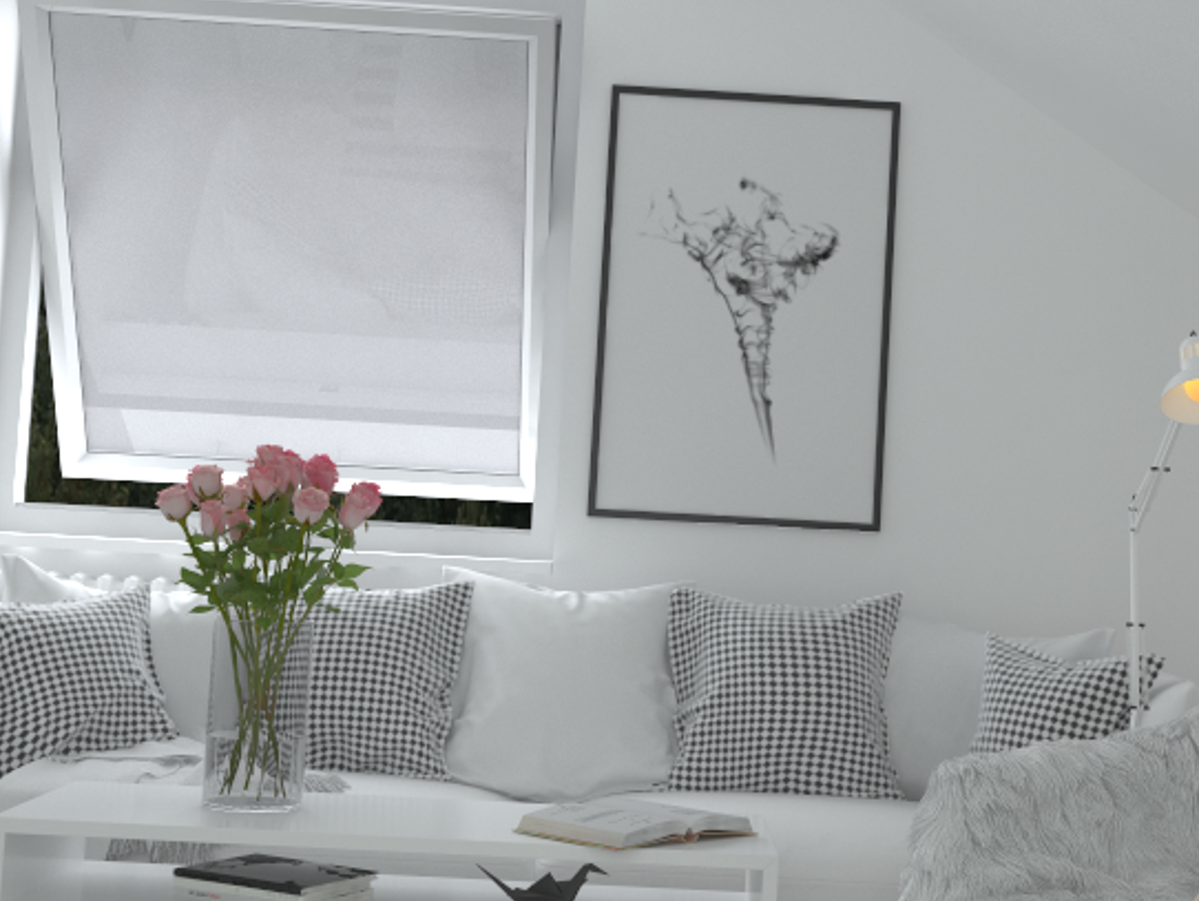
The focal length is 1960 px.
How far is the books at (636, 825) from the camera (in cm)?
317.8
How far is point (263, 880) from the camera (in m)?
3.206
